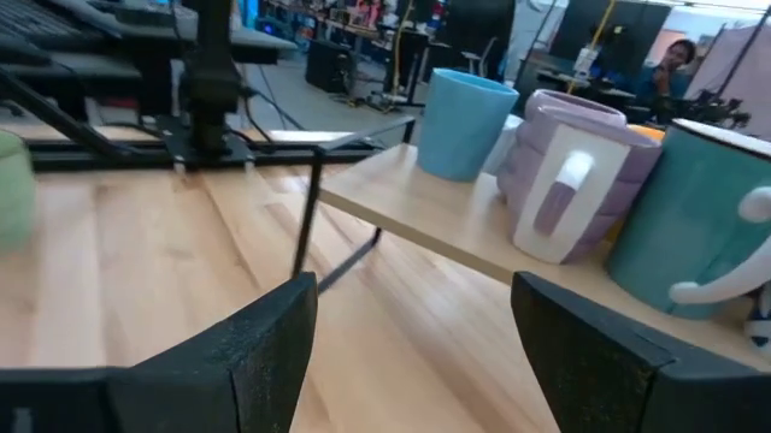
Prompt: Slicing the image top to bottom at a point between the green mug at pixel (17, 178) and the white handle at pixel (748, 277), would the green mug at pixel (17, 178) be in the left or right half?
Response: Left

Prompt: To approach the white handle from its side facing toward the gripper, should you come in from the right or left, in the camera's view?
Response: Left

Prompt: To make the blue mug at pixel (470, 102) bump the green mug at pixel (17, 178) by a sideways shove, should the shove go leftward or rightward, as the camera sees it?
Response: Leftward

Prompt: Ranking the objects by how close they appear to the image's bottom edge, closest first, does the white handle rank above the green mug at pixel (17, 178)?
Response: Yes

